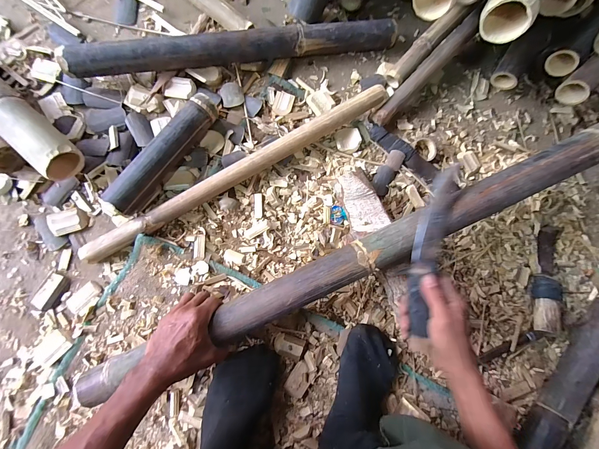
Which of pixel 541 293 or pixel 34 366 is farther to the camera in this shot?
pixel 541 293

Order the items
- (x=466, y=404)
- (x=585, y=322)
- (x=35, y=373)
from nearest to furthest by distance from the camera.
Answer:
(x=466, y=404) < (x=35, y=373) < (x=585, y=322)

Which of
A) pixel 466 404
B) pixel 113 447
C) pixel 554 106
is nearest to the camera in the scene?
pixel 113 447

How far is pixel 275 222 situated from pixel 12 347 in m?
0.502

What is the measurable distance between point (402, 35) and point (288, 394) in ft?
2.689

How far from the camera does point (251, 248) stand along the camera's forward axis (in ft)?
1.717

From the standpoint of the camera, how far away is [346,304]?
51.9cm

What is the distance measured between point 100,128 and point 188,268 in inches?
12.81

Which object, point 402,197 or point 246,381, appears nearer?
point 246,381

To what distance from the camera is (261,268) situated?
1.709 feet

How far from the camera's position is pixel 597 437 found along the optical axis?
0.459m

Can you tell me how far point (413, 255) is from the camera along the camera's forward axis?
1.390 feet

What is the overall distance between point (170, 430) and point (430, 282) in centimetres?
49.9

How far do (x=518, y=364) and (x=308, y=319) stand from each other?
439 mm

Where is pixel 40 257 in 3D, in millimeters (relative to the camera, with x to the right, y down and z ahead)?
(-472, 61, 483)

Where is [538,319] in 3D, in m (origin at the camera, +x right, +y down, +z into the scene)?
(0.463, 0.185, 0.514)

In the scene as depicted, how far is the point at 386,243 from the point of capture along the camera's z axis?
0.424 metres

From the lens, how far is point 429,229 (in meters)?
0.422

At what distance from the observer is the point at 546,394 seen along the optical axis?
1.683 feet

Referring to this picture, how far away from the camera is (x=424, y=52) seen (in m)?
0.557

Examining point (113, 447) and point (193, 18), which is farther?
point (193, 18)

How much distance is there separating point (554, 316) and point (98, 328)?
0.840 meters

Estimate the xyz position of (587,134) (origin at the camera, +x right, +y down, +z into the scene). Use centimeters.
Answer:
(47.5, -14.9, 43.8)
